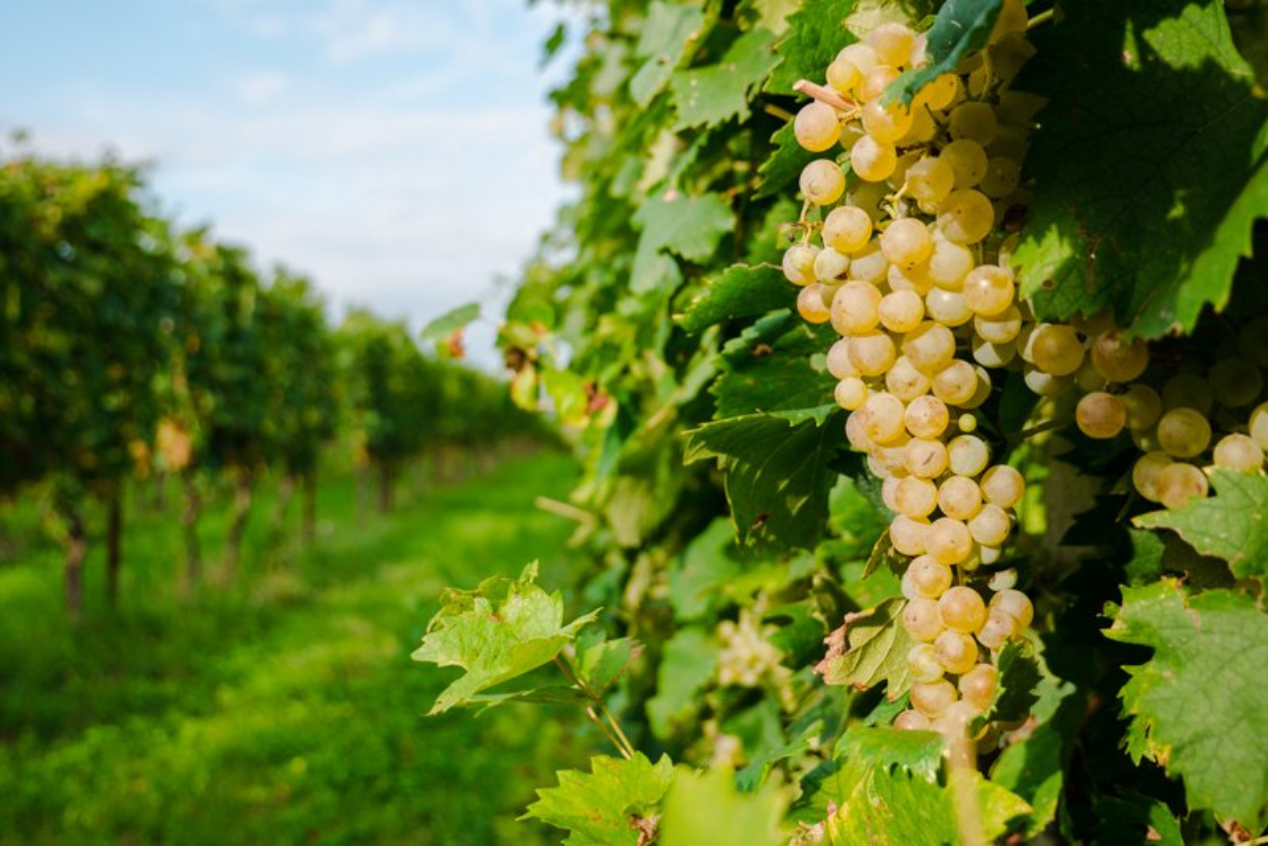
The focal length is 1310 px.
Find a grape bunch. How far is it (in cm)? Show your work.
Location: (929, 327)
Endpoints: (904, 29), (961, 732)
Size in pixels = √((961 − 904)² + (732 − 29)²) = 705 px
Physical size ≈ 21.4 cm
Distance from the camera = focal length × physical size / size in pixels = 1310 × 21.4 / 705 = 39.8 cm
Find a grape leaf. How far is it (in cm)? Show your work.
Location: (495, 634)
Endpoints: (414, 659), (563, 601)
Size in pixels = √((563 − 414)² + (659 − 601)²) = 160 px
Physical size ≈ 5.3 cm
Distance from the camera = focal length × physical size / size in pixels = 1310 × 5.3 / 160 = 43.4 cm
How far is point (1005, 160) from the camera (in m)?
0.389
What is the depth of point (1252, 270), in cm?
37.5
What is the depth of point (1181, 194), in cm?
35.9
